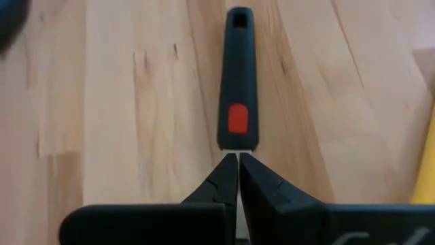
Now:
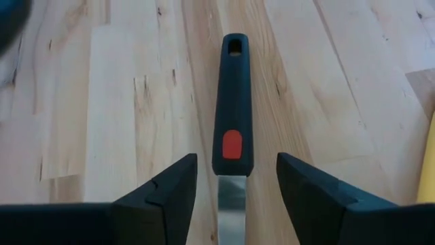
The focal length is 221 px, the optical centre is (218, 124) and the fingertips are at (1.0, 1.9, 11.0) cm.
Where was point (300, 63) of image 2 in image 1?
[306, 39]
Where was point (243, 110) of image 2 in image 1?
[249, 84]
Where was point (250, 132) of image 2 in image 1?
[256, 107]
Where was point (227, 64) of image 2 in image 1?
[232, 39]
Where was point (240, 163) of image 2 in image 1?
[245, 137]
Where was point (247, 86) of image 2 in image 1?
[252, 60]
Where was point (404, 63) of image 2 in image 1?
[411, 41]
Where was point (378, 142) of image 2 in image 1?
[383, 121]
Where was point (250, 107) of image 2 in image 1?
[255, 82]
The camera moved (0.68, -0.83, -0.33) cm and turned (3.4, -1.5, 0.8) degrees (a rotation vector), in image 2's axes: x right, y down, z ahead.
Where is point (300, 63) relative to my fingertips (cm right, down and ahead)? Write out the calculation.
Same point in image 1: (306, 39)
Lens distortion: small
With the camera's turn undone = (306, 39) rotated by (-3.4, 1.5, -0.8) degrees = (310, 52)
Parallax in y = 52 - 63 = -11 px
Pixels from centre = 52 - 124 = -72 px
Depth = (focal length * move down - pixels from centre * move ahead) / parallax = (221 * (-0.83) - (-72) * (-0.33)) / (-11) = (-183.43 - 23.76) / (-11) = -207.19 / (-11) = 18.8 cm
Right of the camera = (x - centre x) * depth / focal length = (300 - 218) * 18.8 / 221 = 7.0 cm
Down from the camera = (y - centre y) * depth / focal length = (63 - 124) * 18.8 / 221 = -5.2 cm
From the fingertips = (right, down, depth) - fingertips = (7.0, -5.2, 18.8) - (1.0, 1.9, 11.0) = (6.0, -7.1, 7.8) cm
Is that point where the fingertips would close? no
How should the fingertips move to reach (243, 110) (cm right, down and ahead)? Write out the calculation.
Same point in image 1: (249, 84)
Lens distortion: small
With the camera's turn undone = (249, 84) rotated by (-3.4, 1.5, -0.8) degrees = (254, 97)
Parallax in y = 97 - 110 = -13 px
Pixels from centre = 97 - 124 = -27 px
Depth = (focal length * move down - pixels from centre * move ahead) / parallax = (221 * (-0.83) - (-27) * (-0.33)) / (-13) = (-183.43 - 8.91) / (-13) = -192.34 / (-13) = 14.8 cm
Right of the camera = (x - centre x) * depth / focal length = (243 - 218) * 14.8 / 221 = 1.7 cm
Down from the camera = (y - centre y) * depth / focal length = (110 - 124) * 14.8 / 221 = -0.9 cm
From the fingertips = (right, down, depth) - fingertips = (1.7, -0.9, 14.8) - (1.0, 1.9, 11.0) = (0.7, -2.8, 3.8) cm
Is that point where the fingertips would close? no
